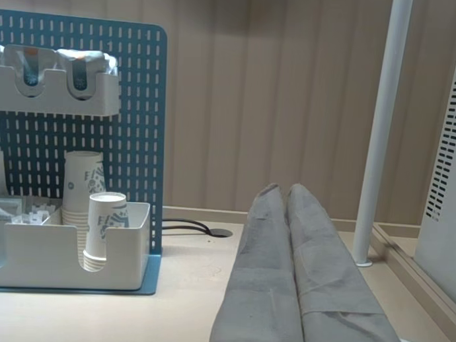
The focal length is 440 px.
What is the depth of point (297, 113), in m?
0.971
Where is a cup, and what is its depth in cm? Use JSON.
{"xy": [107, 202], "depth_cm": 61.9}
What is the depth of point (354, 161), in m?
1.006
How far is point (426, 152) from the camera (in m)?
1.004
